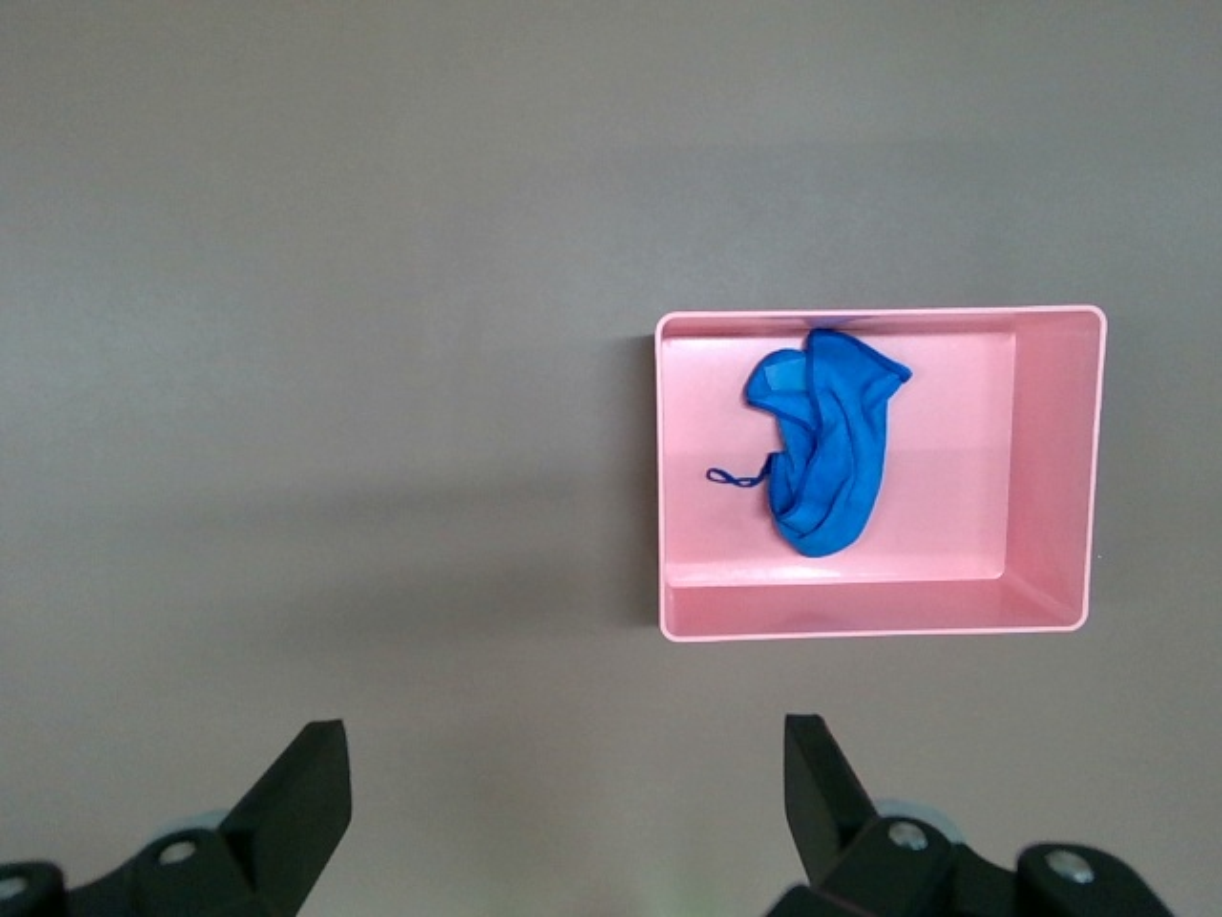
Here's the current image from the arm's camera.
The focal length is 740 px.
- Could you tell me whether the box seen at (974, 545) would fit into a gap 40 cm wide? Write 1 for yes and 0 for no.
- 1
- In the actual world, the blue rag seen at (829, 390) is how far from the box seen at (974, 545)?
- 19.6 cm
